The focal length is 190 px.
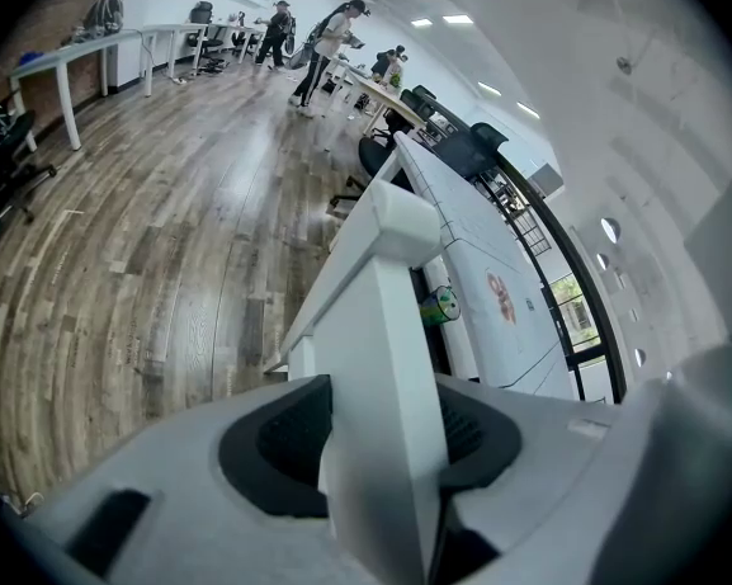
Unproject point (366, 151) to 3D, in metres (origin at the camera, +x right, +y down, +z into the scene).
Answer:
(0.001, -0.951, 1.112)

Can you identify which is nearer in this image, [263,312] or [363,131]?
[263,312]

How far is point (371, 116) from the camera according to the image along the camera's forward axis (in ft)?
10.864

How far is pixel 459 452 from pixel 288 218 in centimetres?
130.5

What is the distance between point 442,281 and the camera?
4.777 feet

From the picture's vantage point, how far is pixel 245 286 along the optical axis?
837 millimetres

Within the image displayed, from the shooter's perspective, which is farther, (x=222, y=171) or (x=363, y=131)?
(x=363, y=131)

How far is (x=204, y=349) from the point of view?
2.094 feet

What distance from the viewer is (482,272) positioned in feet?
1.278

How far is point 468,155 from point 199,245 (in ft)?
5.860

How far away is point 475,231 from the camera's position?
0.485 m

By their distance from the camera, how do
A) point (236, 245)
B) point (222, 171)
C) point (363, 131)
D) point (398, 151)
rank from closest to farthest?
point (398, 151)
point (236, 245)
point (222, 171)
point (363, 131)

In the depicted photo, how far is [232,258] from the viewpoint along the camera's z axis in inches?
33.35

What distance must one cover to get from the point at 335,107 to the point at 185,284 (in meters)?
3.879

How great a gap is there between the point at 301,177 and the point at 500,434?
1725 millimetres

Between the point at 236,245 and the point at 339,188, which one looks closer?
the point at 236,245

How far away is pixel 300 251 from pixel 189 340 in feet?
2.367

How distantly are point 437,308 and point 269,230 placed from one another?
3.683 feet

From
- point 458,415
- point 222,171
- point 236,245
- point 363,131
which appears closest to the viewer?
point 458,415

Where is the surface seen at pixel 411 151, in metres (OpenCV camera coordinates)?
(0.157, -0.480, 0.554)

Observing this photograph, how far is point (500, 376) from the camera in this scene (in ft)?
0.937

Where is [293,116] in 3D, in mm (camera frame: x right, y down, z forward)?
(-896, -2178, 1758)

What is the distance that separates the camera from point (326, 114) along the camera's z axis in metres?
2.222
